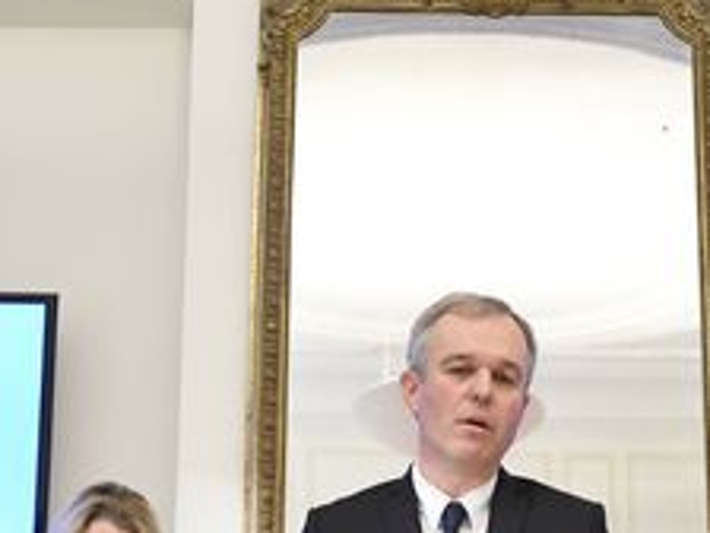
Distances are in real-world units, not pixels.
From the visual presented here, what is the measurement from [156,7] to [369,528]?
2.64 metres

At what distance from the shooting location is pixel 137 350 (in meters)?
4.09

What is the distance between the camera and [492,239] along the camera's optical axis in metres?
3.86

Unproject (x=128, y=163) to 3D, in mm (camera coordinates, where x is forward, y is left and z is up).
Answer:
(4242, 592, 268)

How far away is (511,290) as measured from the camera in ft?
12.6

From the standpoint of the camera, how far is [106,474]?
4018mm

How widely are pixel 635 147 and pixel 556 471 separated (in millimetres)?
835

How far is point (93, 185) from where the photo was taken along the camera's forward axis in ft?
13.9

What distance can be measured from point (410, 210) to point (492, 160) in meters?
0.24

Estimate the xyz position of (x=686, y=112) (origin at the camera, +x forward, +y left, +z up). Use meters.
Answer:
(3.91, -0.82, 0.38)

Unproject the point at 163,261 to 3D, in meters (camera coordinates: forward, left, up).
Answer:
(4.15, 0.49, 0.01)

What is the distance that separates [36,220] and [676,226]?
166cm

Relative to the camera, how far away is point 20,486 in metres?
3.72

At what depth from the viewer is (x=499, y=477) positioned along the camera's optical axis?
72.5 inches

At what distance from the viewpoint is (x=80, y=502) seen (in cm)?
258

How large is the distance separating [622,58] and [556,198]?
1.29ft

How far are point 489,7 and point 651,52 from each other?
0.42m

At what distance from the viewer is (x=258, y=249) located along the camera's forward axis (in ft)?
12.5
